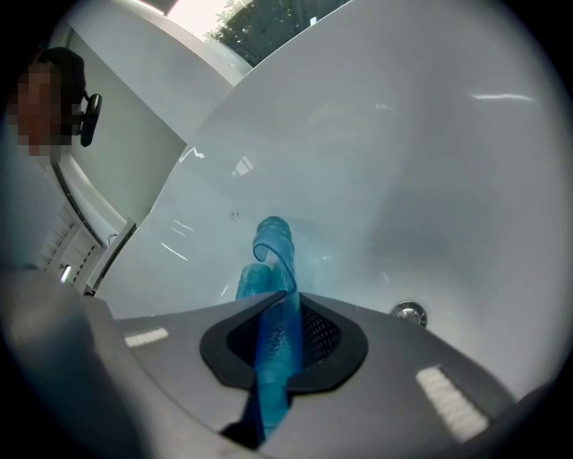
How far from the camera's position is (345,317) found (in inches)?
2.59

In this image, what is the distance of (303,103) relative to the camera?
0.633 ft

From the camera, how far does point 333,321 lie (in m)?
0.07

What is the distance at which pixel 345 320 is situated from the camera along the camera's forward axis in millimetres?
64

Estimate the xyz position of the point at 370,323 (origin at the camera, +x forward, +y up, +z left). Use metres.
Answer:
(0.057, -0.051, -0.044)

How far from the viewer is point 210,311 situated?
6.5 cm

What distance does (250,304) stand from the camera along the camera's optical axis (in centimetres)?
8.2

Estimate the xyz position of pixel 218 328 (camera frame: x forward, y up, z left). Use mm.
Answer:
(54, -50, 35)

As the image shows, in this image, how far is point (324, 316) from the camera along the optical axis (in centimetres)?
7.2

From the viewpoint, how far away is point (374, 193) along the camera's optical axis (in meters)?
0.22

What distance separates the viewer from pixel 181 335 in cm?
4.2
